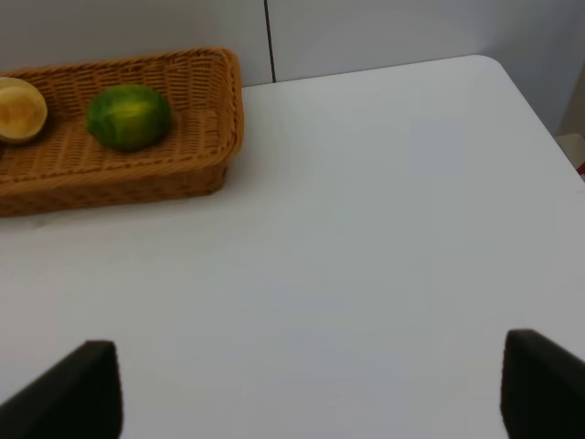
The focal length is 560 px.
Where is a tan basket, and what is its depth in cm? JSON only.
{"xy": [64, 171], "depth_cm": 49.6}
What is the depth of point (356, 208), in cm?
51.8
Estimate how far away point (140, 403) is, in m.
0.40
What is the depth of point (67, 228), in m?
0.52
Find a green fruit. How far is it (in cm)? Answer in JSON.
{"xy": [129, 116], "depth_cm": 54.6}
